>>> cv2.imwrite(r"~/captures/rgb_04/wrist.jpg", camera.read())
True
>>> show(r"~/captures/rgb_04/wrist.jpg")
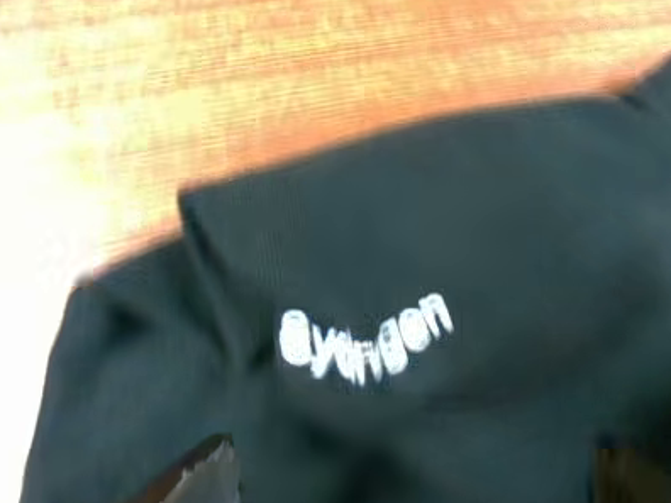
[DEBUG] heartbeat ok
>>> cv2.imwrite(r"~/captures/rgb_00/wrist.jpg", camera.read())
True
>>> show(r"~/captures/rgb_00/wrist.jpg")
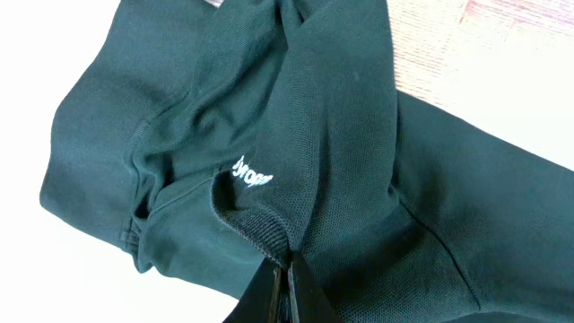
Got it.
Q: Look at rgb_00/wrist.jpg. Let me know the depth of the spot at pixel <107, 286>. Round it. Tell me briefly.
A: Approximately 24cm.
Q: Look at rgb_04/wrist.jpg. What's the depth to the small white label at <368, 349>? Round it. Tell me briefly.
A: 15cm or so.
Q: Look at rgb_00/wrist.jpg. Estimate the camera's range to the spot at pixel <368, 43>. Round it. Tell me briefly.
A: Depth: 19cm.
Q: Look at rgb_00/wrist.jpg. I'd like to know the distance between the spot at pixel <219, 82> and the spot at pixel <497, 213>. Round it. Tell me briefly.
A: It comes to 22cm.
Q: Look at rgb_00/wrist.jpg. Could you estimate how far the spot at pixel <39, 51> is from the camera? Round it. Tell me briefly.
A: Around 19cm.
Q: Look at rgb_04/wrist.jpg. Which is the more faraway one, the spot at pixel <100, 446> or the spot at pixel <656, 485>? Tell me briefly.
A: The farther one is the spot at pixel <100, 446>.
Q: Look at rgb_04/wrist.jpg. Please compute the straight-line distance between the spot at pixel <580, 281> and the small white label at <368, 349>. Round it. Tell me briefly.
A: It comes to 7cm.
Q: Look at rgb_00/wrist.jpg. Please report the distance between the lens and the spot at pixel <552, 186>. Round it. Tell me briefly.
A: Approximately 22cm.
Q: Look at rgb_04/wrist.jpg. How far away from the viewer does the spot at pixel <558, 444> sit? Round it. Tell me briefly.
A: Close to 15cm.
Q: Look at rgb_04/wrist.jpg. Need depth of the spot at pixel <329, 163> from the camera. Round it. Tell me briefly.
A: That's 16cm.
